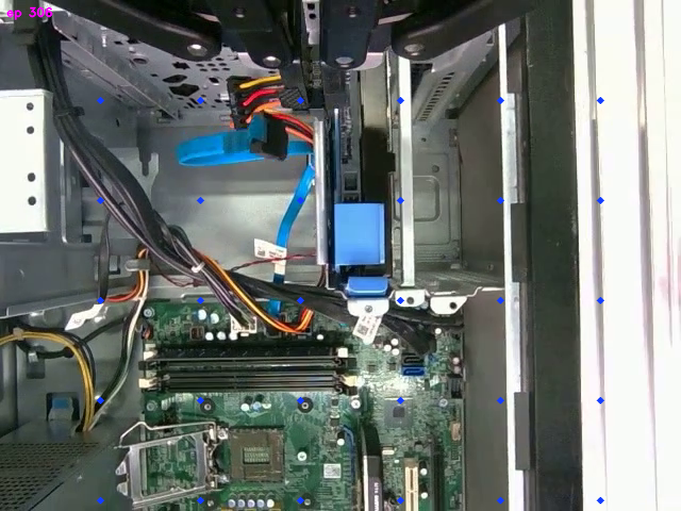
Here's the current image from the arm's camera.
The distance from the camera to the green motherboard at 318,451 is 32.3 centimeters.
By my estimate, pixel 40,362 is 33.4 centimeters from the camera.
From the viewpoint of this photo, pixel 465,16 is 9.3 centimeters away.
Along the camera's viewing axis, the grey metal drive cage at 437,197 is 33.2 centimeters out.
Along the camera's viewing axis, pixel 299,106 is 16.2 centimeters out.
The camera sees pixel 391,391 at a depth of 32.1 centimeters.
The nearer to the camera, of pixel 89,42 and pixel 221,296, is pixel 89,42.
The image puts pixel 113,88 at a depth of 28.1 centimeters.
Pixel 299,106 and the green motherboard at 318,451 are 26.5 centimeters apart.
